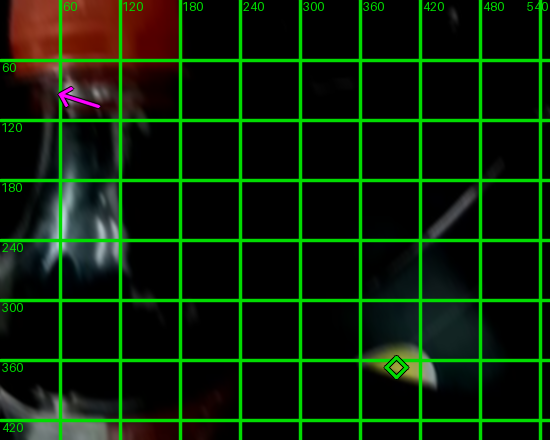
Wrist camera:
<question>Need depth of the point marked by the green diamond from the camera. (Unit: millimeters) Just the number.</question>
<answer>299</answer>
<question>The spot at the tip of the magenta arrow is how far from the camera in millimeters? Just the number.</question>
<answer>37</answer>
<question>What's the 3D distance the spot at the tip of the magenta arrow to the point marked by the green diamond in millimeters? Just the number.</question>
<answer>333</answer>
